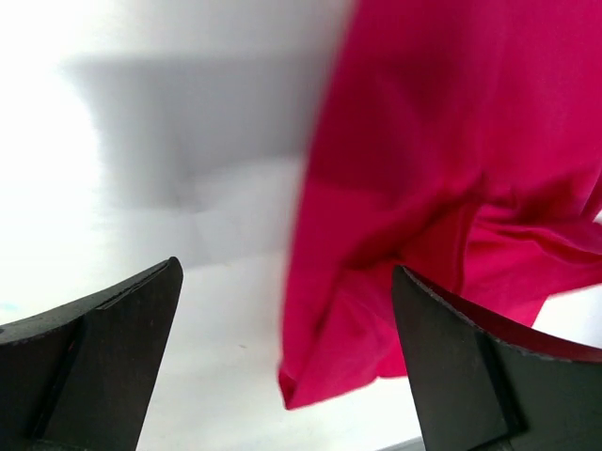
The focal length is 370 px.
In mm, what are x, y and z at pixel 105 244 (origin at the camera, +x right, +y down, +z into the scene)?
(-87, 8, 164)

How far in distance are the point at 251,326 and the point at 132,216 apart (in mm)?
106

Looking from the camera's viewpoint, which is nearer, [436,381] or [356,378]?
[436,381]

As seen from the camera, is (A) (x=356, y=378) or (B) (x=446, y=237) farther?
(A) (x=356, y=378)

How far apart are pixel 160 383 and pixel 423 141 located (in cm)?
21.8

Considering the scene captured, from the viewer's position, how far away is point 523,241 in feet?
0.637

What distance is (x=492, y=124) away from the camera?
16.7 centimetres

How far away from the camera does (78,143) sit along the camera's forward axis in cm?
13.4

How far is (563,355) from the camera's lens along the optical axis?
6.1 cm

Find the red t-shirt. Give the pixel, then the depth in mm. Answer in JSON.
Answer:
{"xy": [442, 178], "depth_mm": 171}

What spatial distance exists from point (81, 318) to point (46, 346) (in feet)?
0.046

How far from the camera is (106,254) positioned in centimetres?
16.7

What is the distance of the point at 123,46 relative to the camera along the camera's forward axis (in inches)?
4.73

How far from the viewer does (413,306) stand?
0.120 metres

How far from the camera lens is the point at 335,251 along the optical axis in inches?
7.46

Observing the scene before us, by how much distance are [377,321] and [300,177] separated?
0.314 feet

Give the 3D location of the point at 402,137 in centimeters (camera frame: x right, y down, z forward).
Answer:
(4.4, -3.8, 15.6)

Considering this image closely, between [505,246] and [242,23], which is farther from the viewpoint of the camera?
[505,246]
